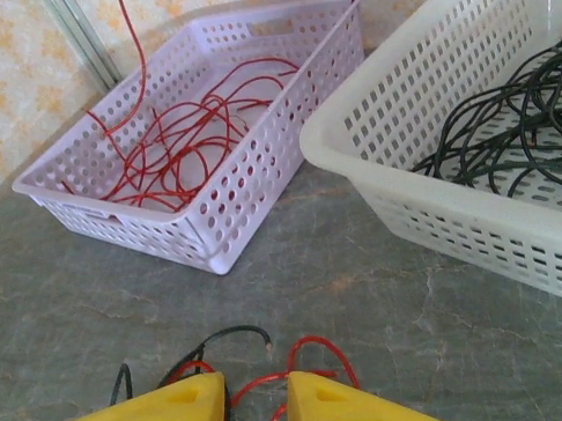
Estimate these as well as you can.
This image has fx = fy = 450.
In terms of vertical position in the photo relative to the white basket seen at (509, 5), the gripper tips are further down.
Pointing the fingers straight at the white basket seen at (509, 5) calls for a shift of 0.220 metres to the right and 0.073 metres up.
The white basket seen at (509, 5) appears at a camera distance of 0.390 metres.
